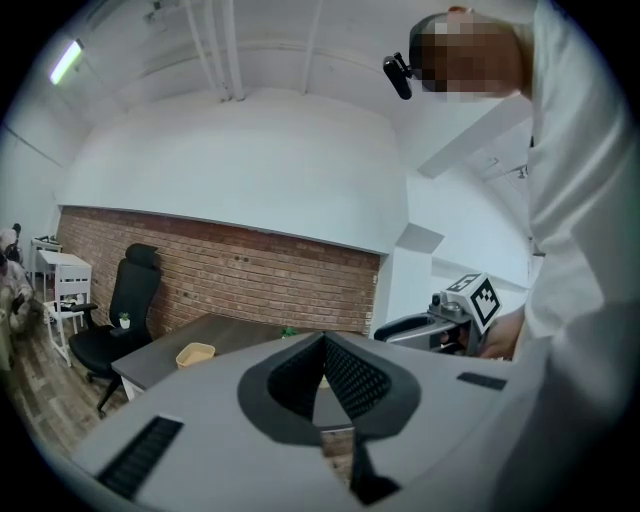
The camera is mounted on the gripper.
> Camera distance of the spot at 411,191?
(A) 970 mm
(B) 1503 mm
A
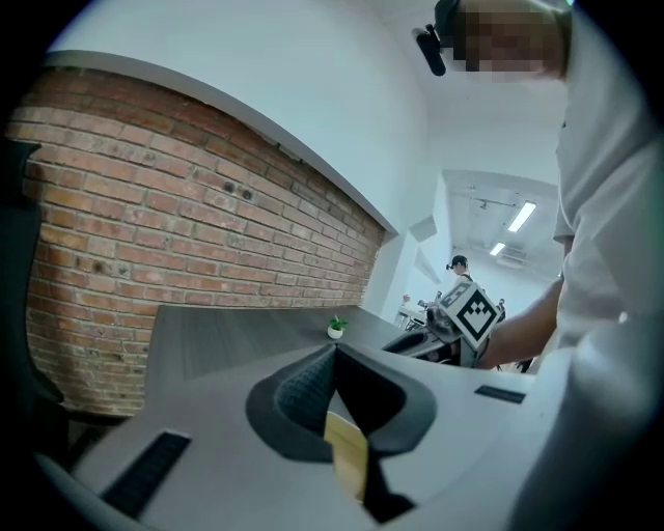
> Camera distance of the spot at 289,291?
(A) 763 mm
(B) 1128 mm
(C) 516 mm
A
